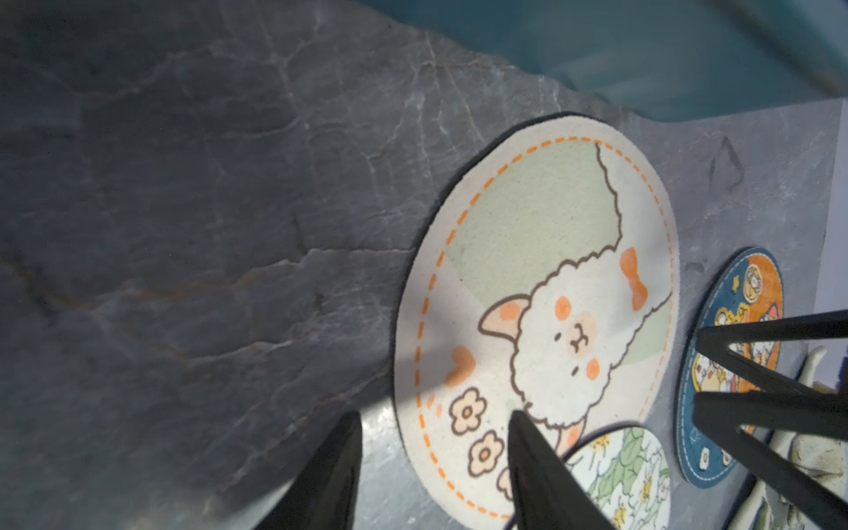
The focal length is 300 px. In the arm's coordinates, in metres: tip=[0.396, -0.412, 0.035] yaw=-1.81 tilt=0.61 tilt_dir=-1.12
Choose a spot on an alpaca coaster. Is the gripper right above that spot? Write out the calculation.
Alpaca coaster: pixel (537, 315)
Spot straight below the gripper: (411, 411)
Error right in the picture ≈ 0.058 m
Error up in the picture ≈ 0.025 m
Picture right, in the arm's axes = (cos(yaw), sin(yaw)) = (cos(-1.81), sin(-1.81)) = (-0.237, -0.972)
Picture up, in the arm's axes = (-sin(yaw), cos(yaw)) = (0.972, -0.237)
Move = error right × picture right + error up × picture up = 0.058 × (-0.237, -0.972) + 0.025 × (0.972, -0.237) = (0.011, -0.062) m
Goal = tip + move = (0.396, -0.412) + (0.011, -0.062) = (0.407, -0.474) m
Length of the move = √(0.011² + (-0.062)²) = 0.063 m
Lined up (within 0.02 m)? 0.063 ≥ 0.02, so no
